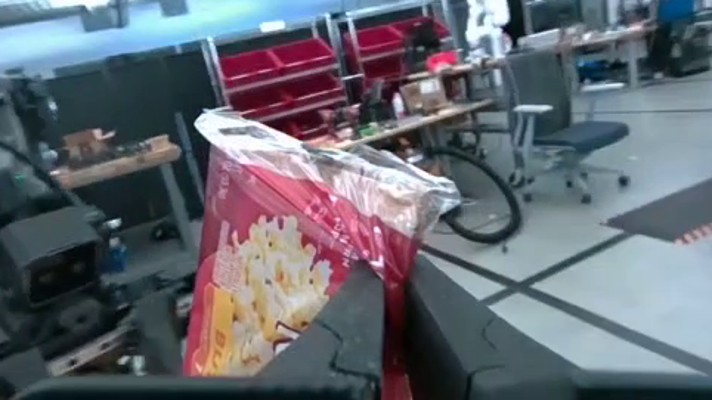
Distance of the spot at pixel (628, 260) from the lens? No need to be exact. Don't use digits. two hundred twenty-seven centimetres
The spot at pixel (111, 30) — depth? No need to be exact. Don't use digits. four hundred forty-four centimetres
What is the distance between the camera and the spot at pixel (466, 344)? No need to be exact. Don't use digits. seven centimetres
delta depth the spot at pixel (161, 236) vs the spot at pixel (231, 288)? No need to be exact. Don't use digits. two hundred ninety-five centimetres
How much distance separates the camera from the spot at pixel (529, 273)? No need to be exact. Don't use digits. two hundred thirty-five centimetres
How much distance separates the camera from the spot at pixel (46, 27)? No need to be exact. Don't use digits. four hundred thirty centimetres
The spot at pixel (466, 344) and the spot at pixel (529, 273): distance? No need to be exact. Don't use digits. two hundred forty-five centimetres
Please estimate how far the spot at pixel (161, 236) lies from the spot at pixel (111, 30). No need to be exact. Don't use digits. two hundred fifty-six centimetres
